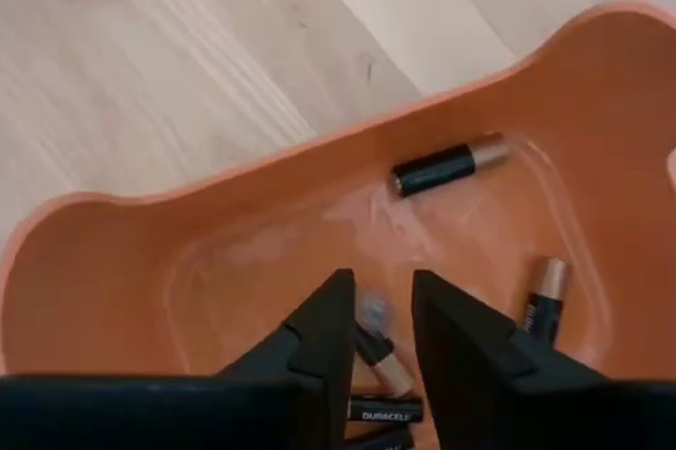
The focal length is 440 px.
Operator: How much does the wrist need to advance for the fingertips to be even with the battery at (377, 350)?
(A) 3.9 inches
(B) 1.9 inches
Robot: B
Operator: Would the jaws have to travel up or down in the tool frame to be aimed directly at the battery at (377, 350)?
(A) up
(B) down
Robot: B
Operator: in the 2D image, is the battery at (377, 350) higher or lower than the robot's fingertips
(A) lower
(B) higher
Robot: A
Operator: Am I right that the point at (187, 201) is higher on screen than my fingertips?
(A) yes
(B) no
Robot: A
